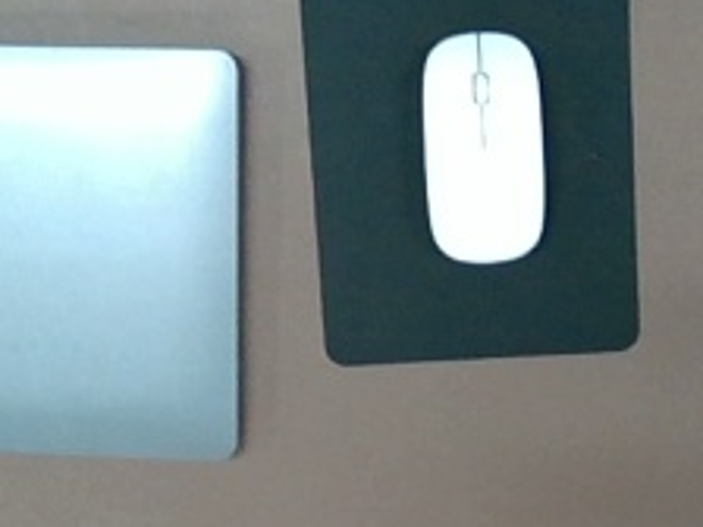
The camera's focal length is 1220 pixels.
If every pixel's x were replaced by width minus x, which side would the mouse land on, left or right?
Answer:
left
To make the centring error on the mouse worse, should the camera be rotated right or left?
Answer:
left
